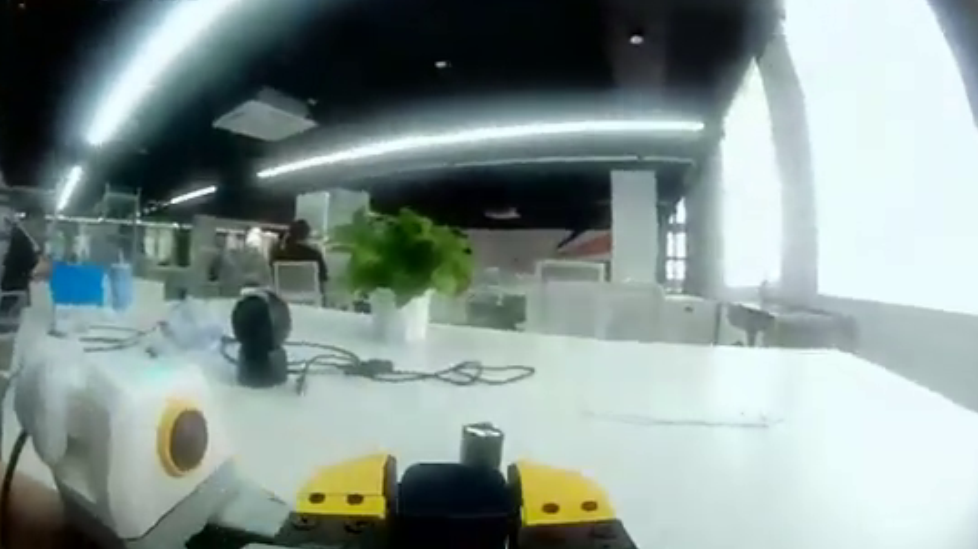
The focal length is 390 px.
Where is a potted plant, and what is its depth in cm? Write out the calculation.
Pixel: (406, 257)
Opposite edges: (359, 294), (457, 232)
Size in pixels = √((457 - 359)² + (294 - 232)²) = 116 px
Actual size ≈ 27.7 cm
Depth = focal length · actual size / size in pixels = 390 · 27.7 / 116 = 93.1 cm
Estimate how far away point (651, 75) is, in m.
2.754
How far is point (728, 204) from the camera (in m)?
3.292
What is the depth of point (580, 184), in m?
4.986
